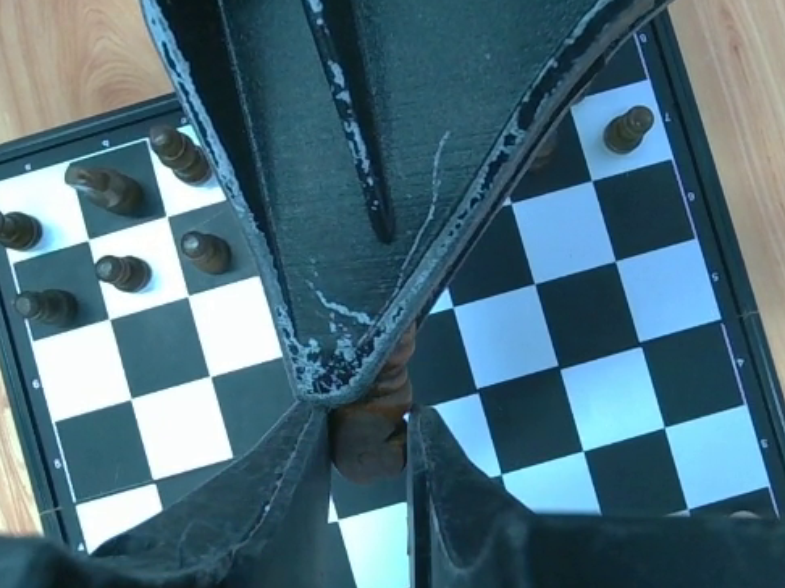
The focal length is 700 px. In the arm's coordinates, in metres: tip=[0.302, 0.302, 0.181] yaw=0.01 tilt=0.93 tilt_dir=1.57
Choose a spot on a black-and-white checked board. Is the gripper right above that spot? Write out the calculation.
Black-and-white checked board: pixel (591, 369)
Where the gripper would land: (381, 391)
Offset right in the picture: about 0.088 m
Offset up in the picture: about 0.010 m
Picture right, in the arm's axes = (cos(yaw), sin(yaw)) = (cos(0.01), sin(0.01)) = (1.000, 0.010)
Picture up, in the arm's axes = (-sin(yaw), cos(yaw)) = (-0.010, 1.000)
Move = offset right * picture right + offset up * picture up = 0.088 * (1.000, 0.010) + 0.010 * (-0.010, 1.000) = (0.088, 0.011) m
Target = tip + move = (0.302, 0.302) + (0.088, 0.011) = (0.390, 0.313) m
Distance to move = sqrt(0.088^2 + 0.011^2) = 0.089 m
Lined up (within 0.02 m)? 0.089 >= 0.02, so no
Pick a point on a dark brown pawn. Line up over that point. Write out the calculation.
Dark brown pawn: pixel (12, 230)
Where the gripper would land: (381, 391)
Offset right in the picture: about -0.151 m
Offset up in the picture: about 0.068 m
Picture right, in the arm's axes = (cos(yaw), sin(yaw)) = (cos(0.01), sin(0.01)) = (1.000, 0.010)
Picture up, in the arm's axes = (-sin(yaw), cos(yaw)) = (-0.010, 1.000)
Move = offset right * picture right + offset up * picture up = -0.151 * (1.000, 0.010) + 0.068 * (-0.010, 1.000) = (-0.152, 0.066) m
Target = tip + move = (0.302, 0.302) + (-0.152, 0.066) = (0.150, 0.368) m
Distance to move = sqrt((-0.152)^2 + 0.066^2) = 0.166 m
Lined up to begin with (within 0.02 m)? 0.166 >= 0.02, so no
